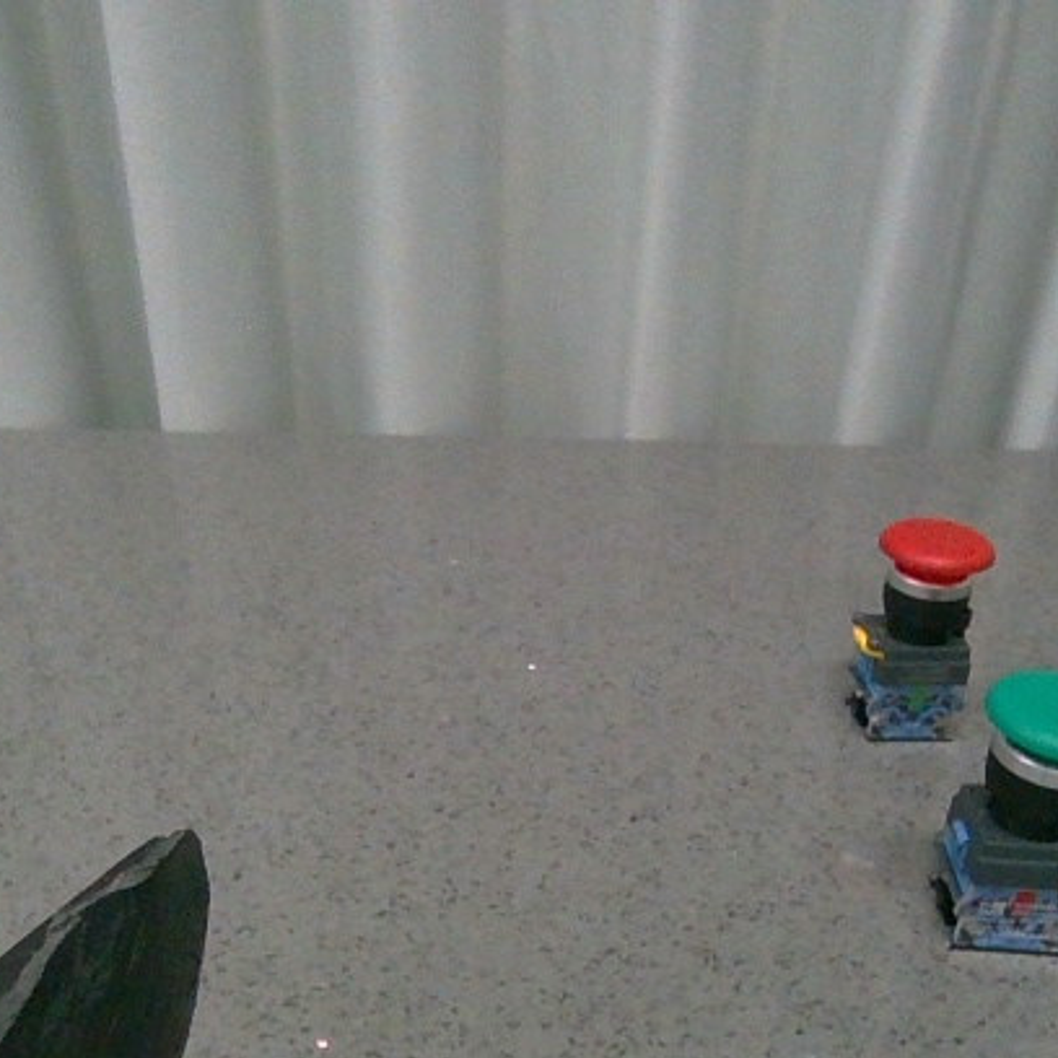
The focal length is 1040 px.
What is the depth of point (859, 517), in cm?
56.7
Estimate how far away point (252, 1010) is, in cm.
27.3
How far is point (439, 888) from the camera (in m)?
0.313
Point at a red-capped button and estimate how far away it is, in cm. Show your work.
Position in the image: (932, 551)
Opposite edges: (882, 551), (994, 551)
Size in the image = 994 - 882 = 112 px
Real size ≈ 3.7 cm
Depth = focal length × real size / size in the image = 1040 × 3.7 / 112 = 34.4 cm
